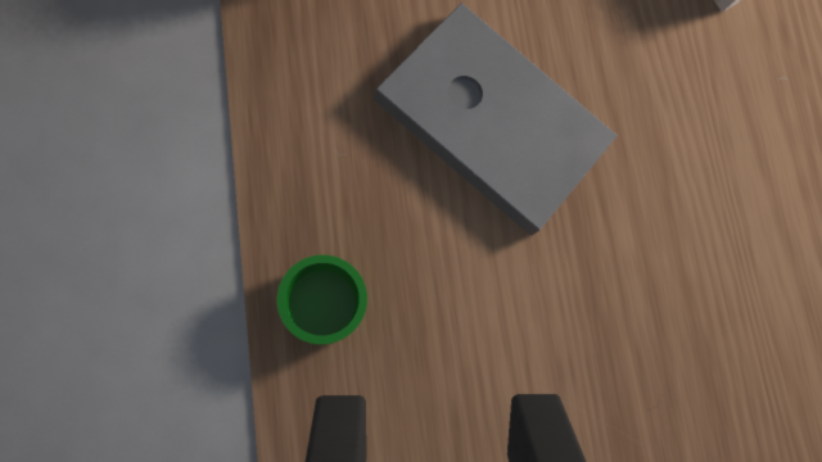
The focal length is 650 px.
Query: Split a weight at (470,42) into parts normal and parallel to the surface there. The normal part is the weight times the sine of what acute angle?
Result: 90°
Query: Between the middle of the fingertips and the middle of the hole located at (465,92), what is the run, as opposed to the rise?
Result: 14 cm
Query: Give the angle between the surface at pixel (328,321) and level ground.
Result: 0°
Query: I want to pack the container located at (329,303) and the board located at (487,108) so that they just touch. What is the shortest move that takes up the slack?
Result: 7 cm
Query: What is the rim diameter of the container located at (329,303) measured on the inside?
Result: 3 cm
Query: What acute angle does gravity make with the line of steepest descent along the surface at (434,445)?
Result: 90°
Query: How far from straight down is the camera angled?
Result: 15°
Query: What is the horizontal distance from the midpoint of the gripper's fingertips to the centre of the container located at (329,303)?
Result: 5 cm
